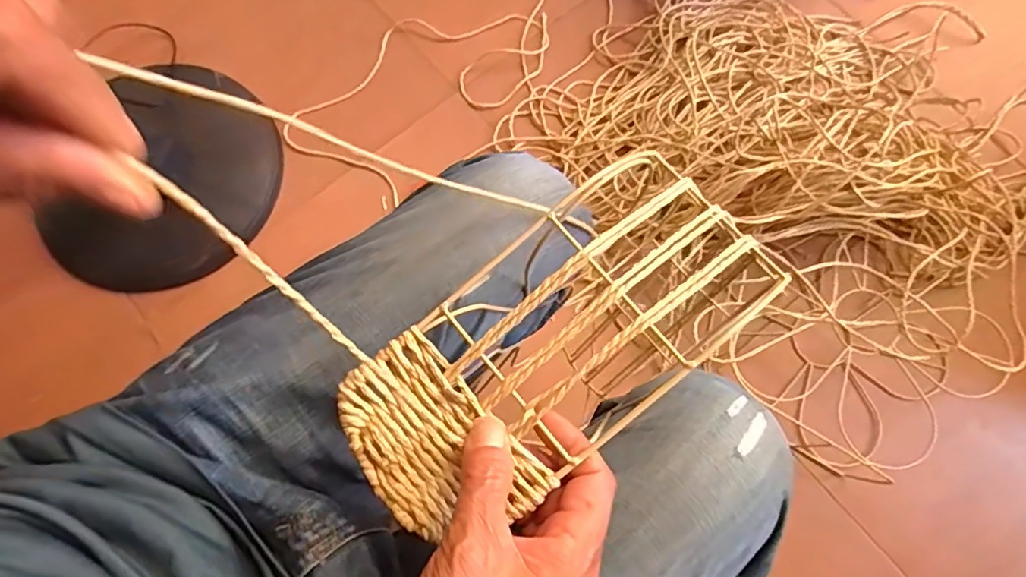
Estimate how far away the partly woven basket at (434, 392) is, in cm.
33.0
